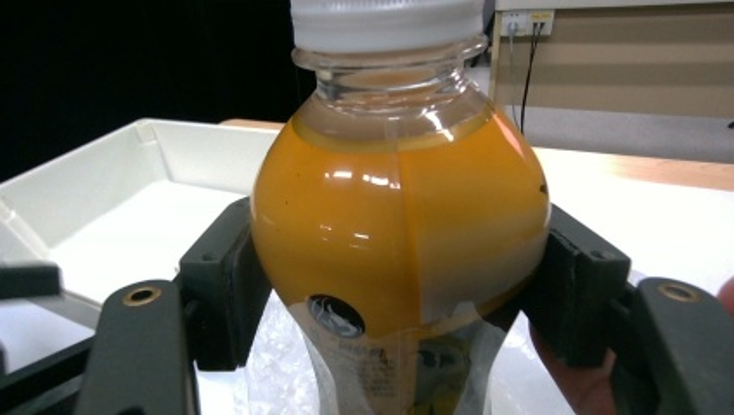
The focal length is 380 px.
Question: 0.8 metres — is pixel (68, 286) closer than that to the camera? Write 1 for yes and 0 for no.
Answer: 1

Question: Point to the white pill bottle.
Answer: No white pill bottle in this image

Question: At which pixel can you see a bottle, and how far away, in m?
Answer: (399, 227), 0.06 metres

